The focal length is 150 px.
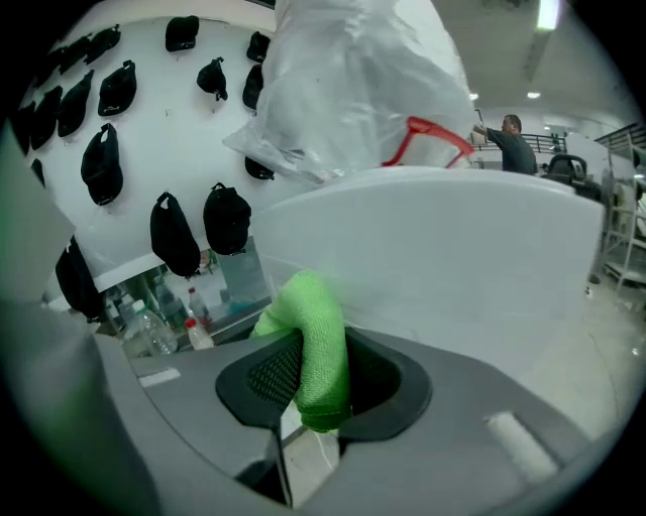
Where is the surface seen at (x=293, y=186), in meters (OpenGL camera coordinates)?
(-0.150, 0.324, -0.676)

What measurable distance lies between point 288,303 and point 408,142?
157mm

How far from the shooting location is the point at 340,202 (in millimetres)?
74

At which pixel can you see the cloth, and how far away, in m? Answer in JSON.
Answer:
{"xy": [318, 348], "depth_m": 0.086}

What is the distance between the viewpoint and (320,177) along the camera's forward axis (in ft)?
0.52

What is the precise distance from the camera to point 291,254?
12.7cm

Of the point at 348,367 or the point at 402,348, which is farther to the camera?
the point at 348,367

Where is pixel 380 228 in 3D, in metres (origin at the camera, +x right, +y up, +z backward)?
(0.024, 0.012, -0.064)

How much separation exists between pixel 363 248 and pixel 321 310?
5.1cm

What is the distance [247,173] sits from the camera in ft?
1.71

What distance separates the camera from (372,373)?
0.07 m

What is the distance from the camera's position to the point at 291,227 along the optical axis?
0.12 meters

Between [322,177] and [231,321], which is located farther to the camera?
[231,321]

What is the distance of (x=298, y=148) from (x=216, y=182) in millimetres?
494

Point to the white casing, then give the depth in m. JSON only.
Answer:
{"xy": [454, 261], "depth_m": 0.047}

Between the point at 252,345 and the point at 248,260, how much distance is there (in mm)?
689

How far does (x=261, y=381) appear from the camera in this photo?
0.187ft

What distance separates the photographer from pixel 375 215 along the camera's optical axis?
6.1 cm

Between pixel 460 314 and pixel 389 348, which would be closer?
pixel 460 314
